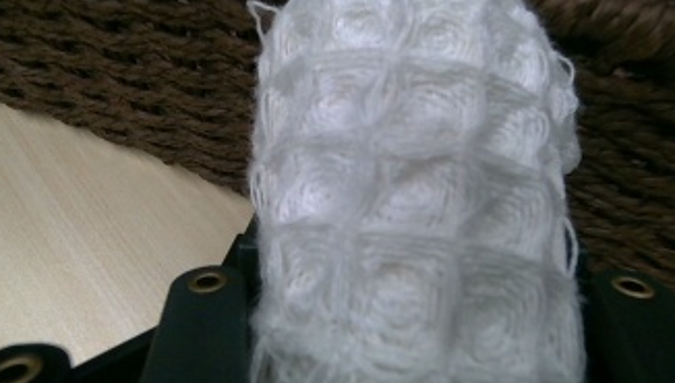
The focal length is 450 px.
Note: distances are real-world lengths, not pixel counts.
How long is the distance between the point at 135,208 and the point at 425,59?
162mm

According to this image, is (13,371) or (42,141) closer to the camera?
(13,371)

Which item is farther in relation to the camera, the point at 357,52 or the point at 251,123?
the point at 251,123

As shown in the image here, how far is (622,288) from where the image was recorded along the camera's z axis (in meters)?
0.071

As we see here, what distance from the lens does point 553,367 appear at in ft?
0.202

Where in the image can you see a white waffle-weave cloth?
(417, 195)

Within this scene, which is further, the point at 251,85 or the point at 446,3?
the point at 251,85

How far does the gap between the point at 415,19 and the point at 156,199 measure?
0.158m

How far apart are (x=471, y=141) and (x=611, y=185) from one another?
0.235ft

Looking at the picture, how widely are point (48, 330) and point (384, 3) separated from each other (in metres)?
0.171

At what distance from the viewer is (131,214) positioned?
0.190 metres

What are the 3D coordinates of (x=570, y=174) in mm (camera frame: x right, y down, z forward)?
(60, -4, 114)

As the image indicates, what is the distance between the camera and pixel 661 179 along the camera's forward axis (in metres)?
0.105

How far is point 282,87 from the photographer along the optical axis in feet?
0.241

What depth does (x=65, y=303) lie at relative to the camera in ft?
0.568

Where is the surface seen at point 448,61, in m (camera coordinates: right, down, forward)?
(0.016, -0.019, 0.065)

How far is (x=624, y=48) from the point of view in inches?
3.03

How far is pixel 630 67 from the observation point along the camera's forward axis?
82mm
